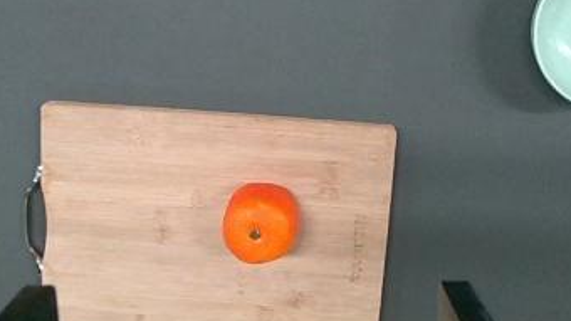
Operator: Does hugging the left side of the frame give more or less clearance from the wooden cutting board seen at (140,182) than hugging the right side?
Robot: less
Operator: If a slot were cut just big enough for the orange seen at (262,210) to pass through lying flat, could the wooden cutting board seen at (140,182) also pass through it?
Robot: no
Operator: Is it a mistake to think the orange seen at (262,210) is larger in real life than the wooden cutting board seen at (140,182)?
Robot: yes
